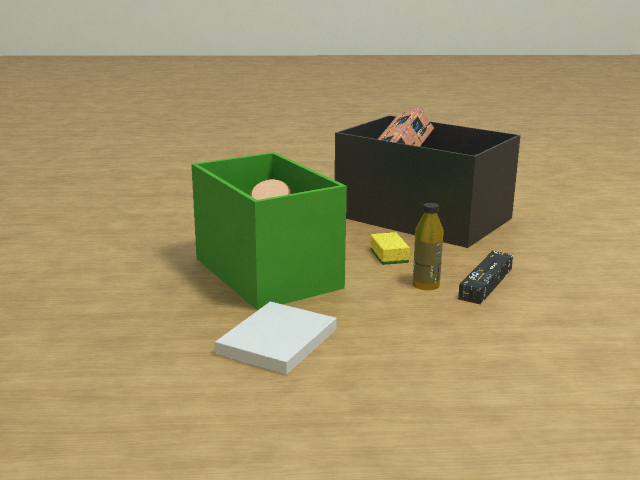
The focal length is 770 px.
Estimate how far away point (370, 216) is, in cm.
193.8
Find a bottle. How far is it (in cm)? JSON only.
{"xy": [428, 249], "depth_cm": 154.8}
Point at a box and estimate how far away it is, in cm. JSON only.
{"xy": [276, 337], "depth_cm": 133.5}
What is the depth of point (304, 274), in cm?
152.0
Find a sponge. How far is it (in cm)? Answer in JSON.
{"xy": [389, 248], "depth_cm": 169.3}
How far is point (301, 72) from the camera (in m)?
4.205
